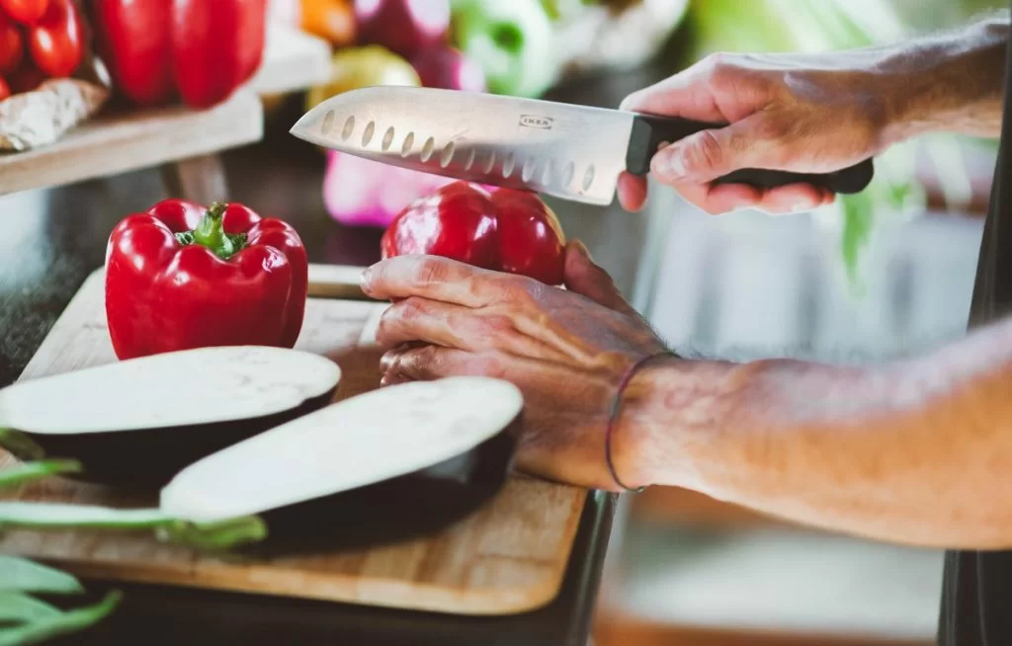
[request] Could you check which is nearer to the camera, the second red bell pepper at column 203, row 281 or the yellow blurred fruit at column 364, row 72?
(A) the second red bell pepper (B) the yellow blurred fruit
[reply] A
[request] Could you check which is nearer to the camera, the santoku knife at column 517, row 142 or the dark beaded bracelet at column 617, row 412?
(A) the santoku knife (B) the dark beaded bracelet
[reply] B
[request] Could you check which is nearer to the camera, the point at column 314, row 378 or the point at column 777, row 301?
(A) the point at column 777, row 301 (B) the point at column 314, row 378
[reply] B
